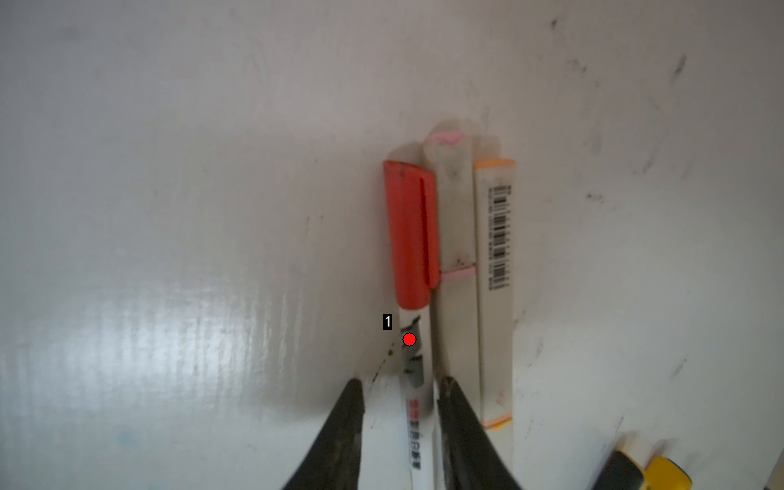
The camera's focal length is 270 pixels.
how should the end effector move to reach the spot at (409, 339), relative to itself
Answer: Right by 0.1 inches, then up by 0.8 inches, then forward by 0.1 inches.
